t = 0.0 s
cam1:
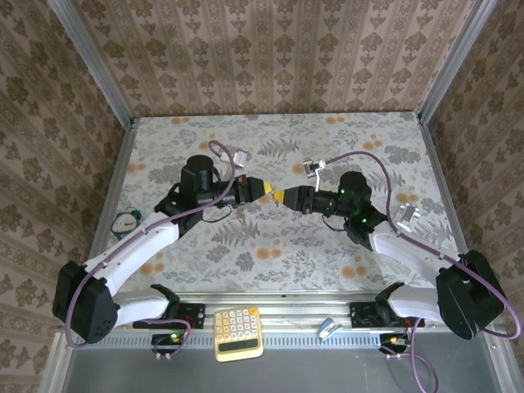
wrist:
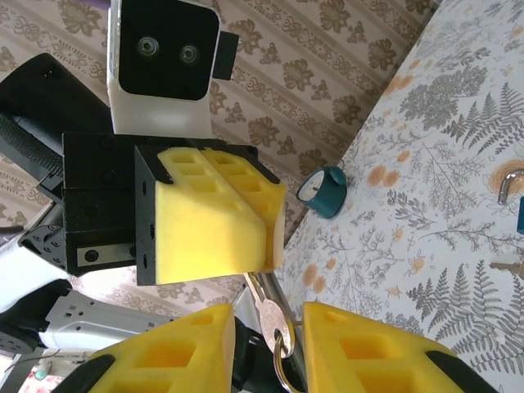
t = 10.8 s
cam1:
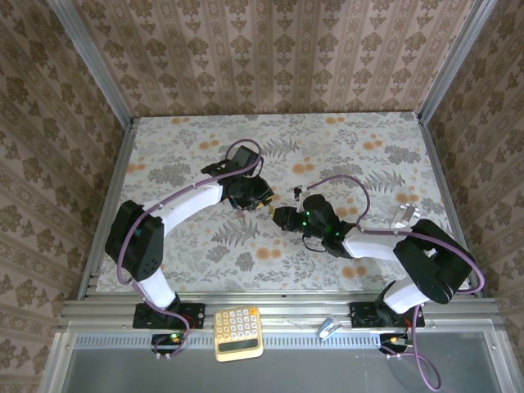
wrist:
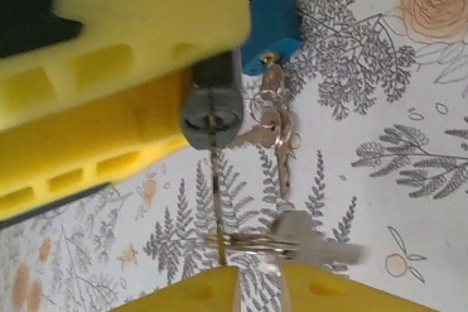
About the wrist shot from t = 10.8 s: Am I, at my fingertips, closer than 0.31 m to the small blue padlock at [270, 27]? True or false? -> True.
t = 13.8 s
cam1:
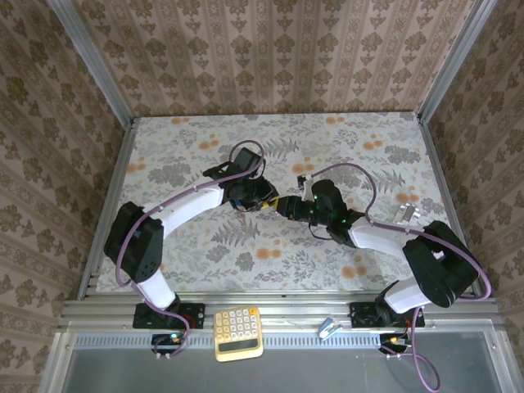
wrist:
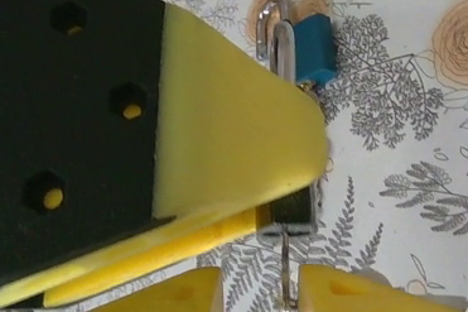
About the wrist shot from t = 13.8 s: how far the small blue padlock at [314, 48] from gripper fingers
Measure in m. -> 0.176
